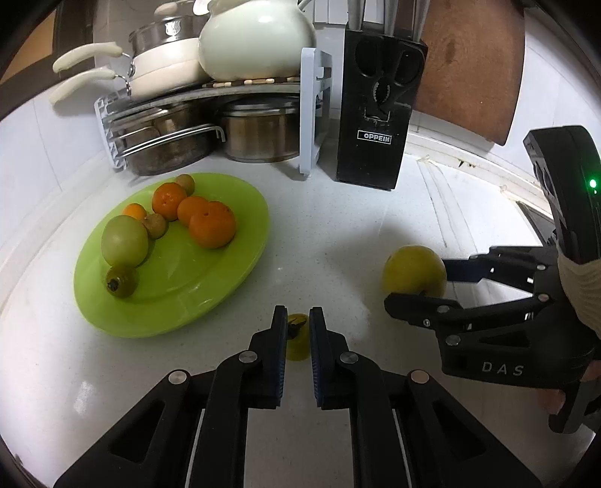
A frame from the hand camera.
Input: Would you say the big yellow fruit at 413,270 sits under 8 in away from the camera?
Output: Yes
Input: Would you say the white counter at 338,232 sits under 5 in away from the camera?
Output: No
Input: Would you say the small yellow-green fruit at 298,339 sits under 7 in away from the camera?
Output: Yes
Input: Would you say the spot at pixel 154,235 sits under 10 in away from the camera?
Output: Yes
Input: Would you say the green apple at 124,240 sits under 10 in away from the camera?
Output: Yes
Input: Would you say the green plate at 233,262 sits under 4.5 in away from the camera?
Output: No
